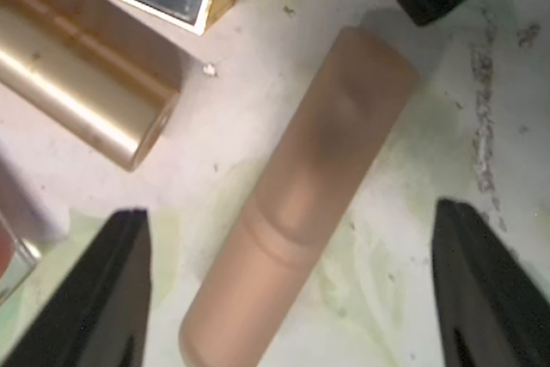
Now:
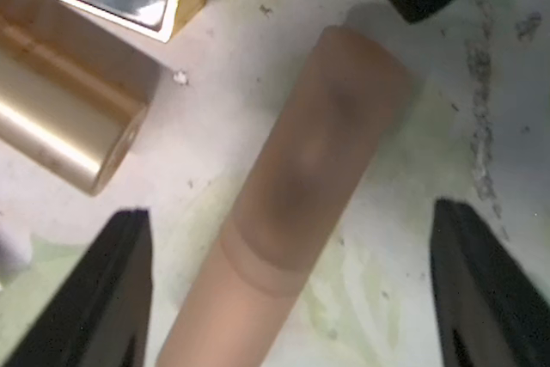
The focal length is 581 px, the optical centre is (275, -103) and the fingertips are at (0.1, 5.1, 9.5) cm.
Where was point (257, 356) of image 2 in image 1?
[273, 325]
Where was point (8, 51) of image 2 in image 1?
[58, 38]
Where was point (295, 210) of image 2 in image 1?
[309, 194]
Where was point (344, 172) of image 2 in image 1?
[354, 162]
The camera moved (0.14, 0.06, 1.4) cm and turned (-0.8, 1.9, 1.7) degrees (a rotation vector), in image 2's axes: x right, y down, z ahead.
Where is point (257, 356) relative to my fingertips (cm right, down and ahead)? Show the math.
Match in image 1: (273, 325)
Lens distortion: small
With the camera's turn undone = (273, 325) rotated by (0.8, -1.9, -1.7) degrees = (266, 313)
Shift in y = 313 − 356 = -43 px
Pixels from centre = 313 − (-103) = 416 px
Depth = (focal length × move down − pixels from centre × move ahead) ÷ shift = (581 × 0.06 − 416 × 1.4) ÷ (-43) = (34.86 − 582.4) ÷ (-43) = -547.54 ÷ (-43) = 12.7 cm
Right of the camera ≈ -0.4 cm
Down from the camera ≈ 9.4 cm
From the fingertips = (right, down, depth) − fingertips = (-0.4, 9.4, 12.7) − (0.1, 5.1, 9.5) = (-0.5, 4.3, 3.2) cm
Would closing now pinch that exact spot? no
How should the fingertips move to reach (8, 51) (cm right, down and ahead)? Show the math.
Match in image 1: (58, 38)
Lens distortion: small
With the camera's turn undone = (58, 38) rotated by (0.8, -1.9, -1.7) degrees = (41, 38)
Shift in x = 41 − 8 = 33 px
Pixels from centre = 41 − 275 = -234 px
Depth = (focal length × move right − pixels from centre × move ahead) ÷ shift = (581 × 0.14 − (-234) × 1.4) ÷ 33 = (81.34 − (-327.6)) ÷ 33 = 408.94 ÷ 33 = 12.4 cm
Right of the camera ≈ -5.7 cm
Down from the camera ≈ 3.1 cm
From the fingertips = (right, down, depth) − fingertips = (-5.7, 3.1, 12.4) − (0.1, 5.1, 9.5) = (-5.8, -2.0, 2.9) cm
Would closing now pinch that exact spot? no
